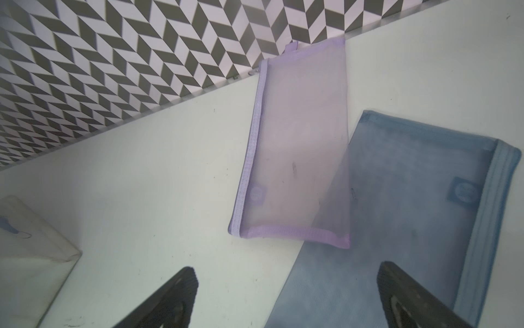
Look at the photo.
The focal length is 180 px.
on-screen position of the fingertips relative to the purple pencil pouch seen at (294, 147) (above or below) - Below.
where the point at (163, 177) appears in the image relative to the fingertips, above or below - Above.
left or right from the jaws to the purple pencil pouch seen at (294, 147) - Right.
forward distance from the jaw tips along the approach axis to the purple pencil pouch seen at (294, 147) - 133 millimetres.
